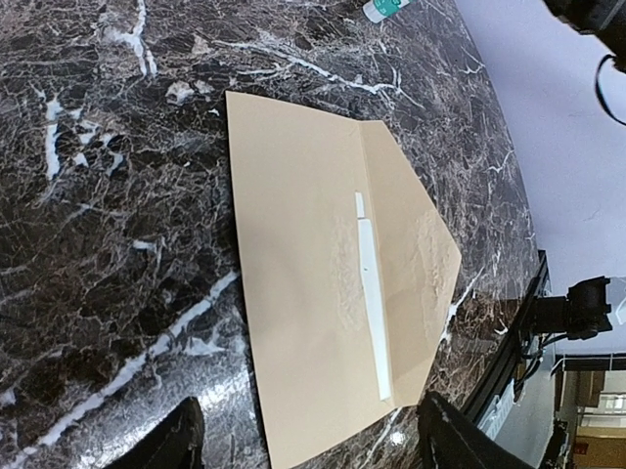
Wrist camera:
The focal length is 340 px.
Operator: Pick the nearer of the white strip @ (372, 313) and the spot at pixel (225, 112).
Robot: It's the spot at pixel (225, 112).
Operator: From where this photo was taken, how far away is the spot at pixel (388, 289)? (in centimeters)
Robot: I'd say 23.2 cm.
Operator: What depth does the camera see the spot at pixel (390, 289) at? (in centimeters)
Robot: The depth is 23.2 cm.
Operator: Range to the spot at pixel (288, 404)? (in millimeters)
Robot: That's 172 mm.
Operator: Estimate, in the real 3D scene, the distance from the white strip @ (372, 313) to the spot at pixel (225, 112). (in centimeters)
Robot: Around 15.4 cm, point to point.
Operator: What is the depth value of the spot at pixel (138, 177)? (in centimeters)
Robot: Roughly 14.1 cm.
